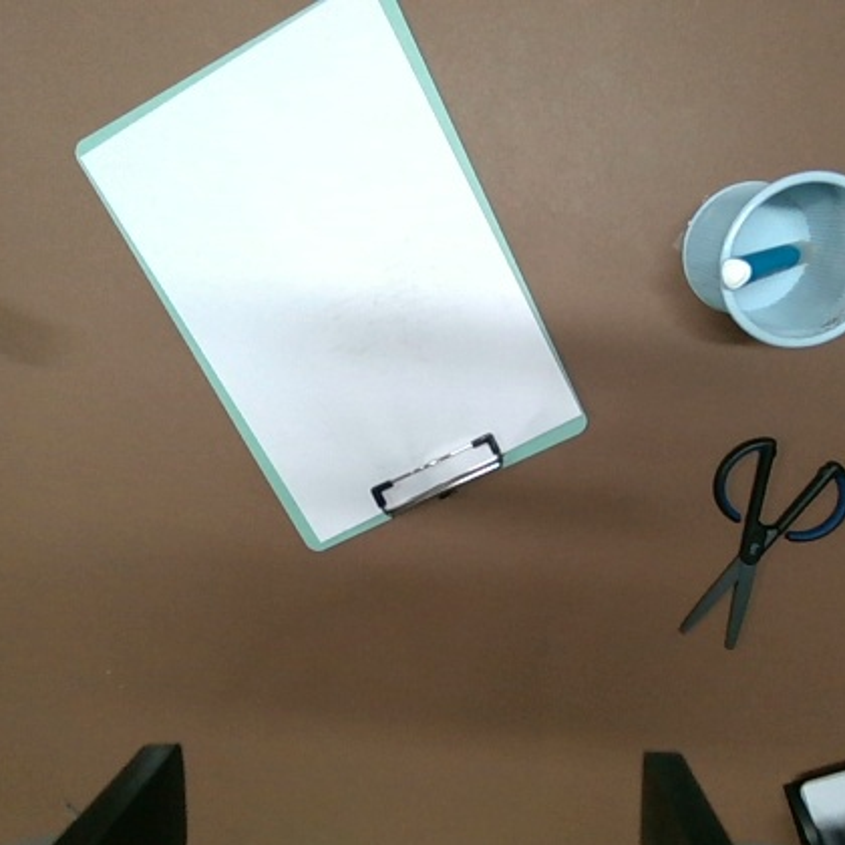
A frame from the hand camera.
tool tip to the white clipboard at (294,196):
0.425 metres
